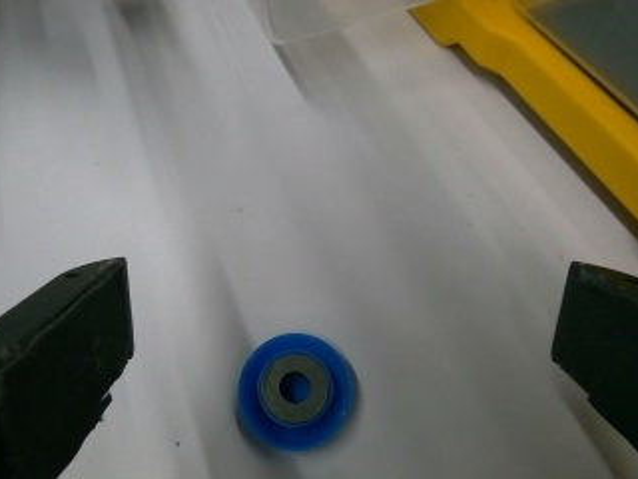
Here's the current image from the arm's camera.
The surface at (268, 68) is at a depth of 0.185 meters.
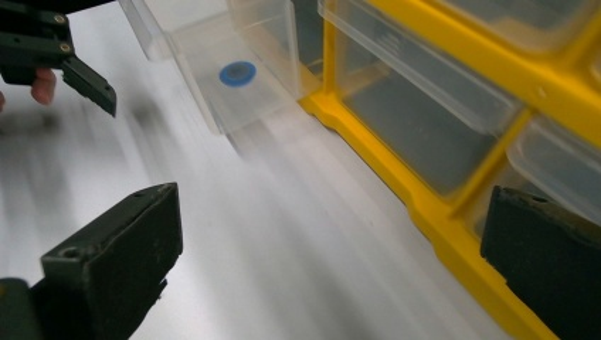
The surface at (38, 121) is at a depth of 0.269 meters.
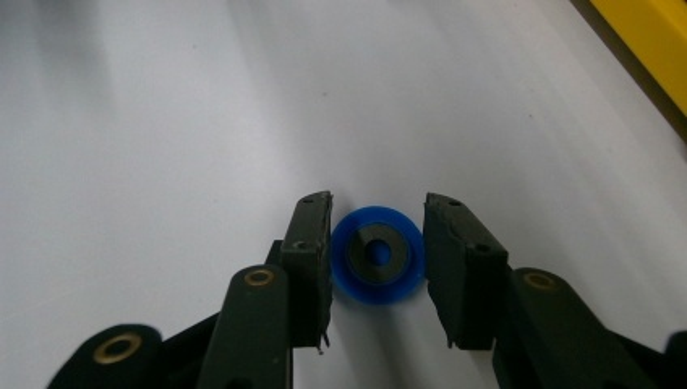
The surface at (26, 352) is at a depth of 0.102 meters.
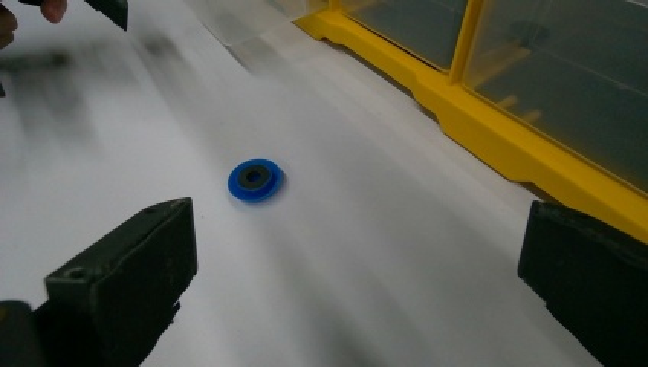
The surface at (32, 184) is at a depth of 0.204 meters.
